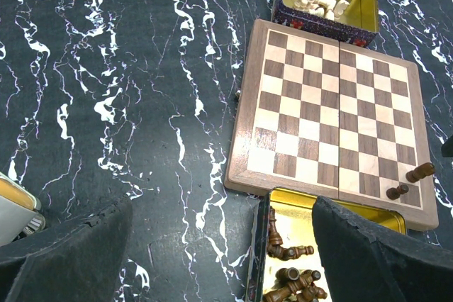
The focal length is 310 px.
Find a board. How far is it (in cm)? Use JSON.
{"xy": [330, 139], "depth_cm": 41.9}
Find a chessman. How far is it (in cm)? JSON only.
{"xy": [297, 282], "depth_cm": 32.7}
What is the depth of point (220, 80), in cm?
45.8
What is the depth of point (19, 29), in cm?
43.0
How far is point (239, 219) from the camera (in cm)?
37.8
